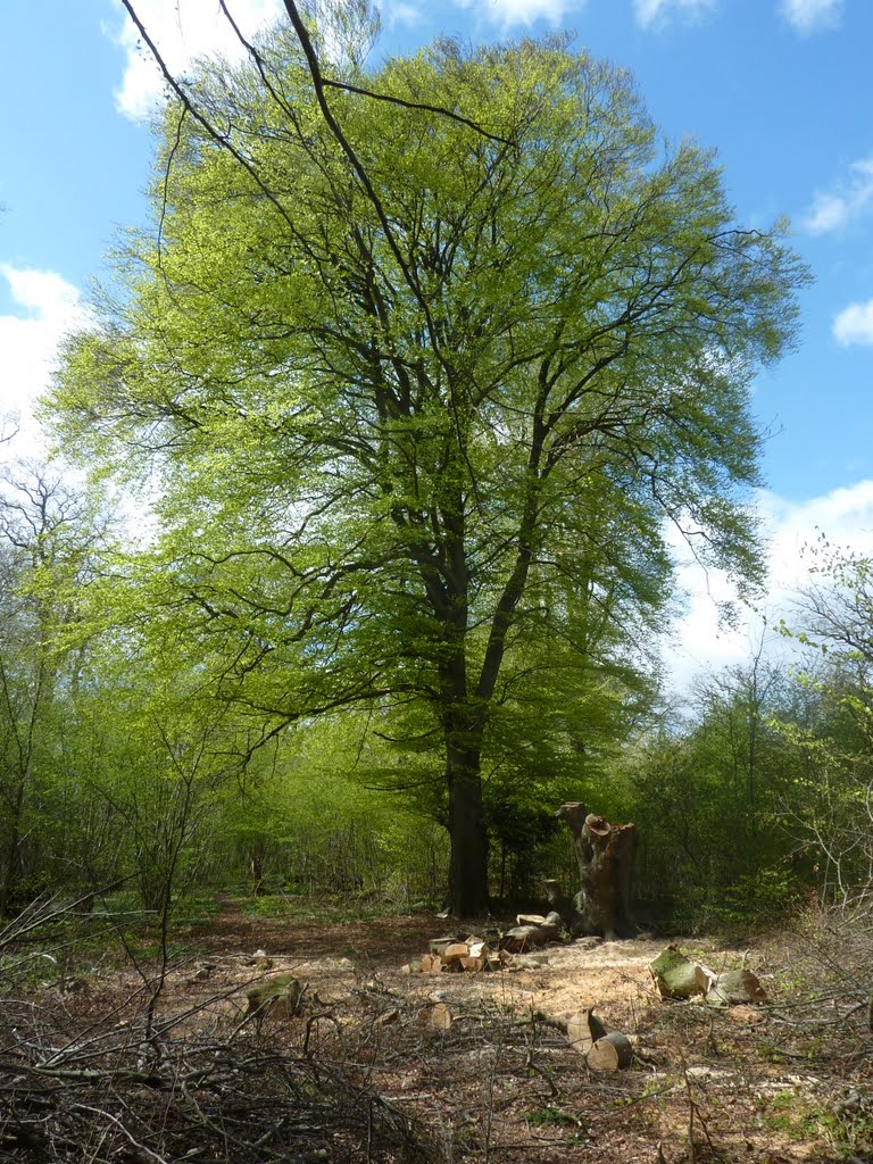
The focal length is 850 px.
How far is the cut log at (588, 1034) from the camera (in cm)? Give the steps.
Endpoints: (569, 1018), (591, 1048)
Real size ≈ 20.9 cm
Apparent size = √((591 - 569)² + (1048 - 1018)²) = 37 px
Depth = focal length · real size / apparent size = 850 · 20.9 / 37 = 480.1 cm
